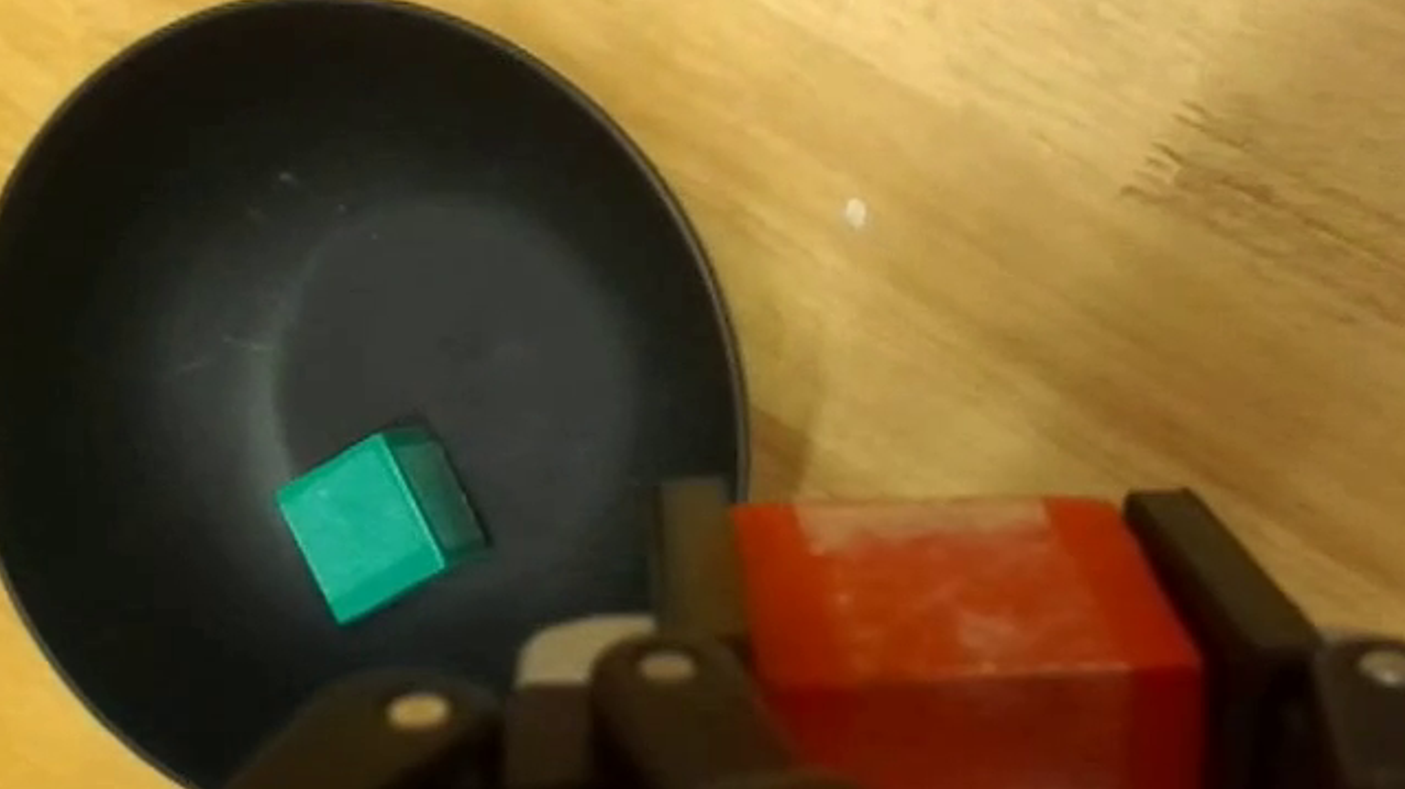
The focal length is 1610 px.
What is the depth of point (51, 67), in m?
0.396
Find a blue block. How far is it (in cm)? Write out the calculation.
Position in the image: (372, 524)
Opposite edges: (304, 561), (458, 477)
Apparent size = √((458 − 304)² + (561 − 477)²) = 175 px
Actual size ≈ 4.0 cm
Depth = focal length × actual size / apparent size = 1610 × 4.0 / 175 = 36.8 cm
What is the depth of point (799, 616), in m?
0.146
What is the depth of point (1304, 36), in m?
0.319
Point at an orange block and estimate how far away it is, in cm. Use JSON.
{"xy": [977, 710], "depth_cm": 13.9}
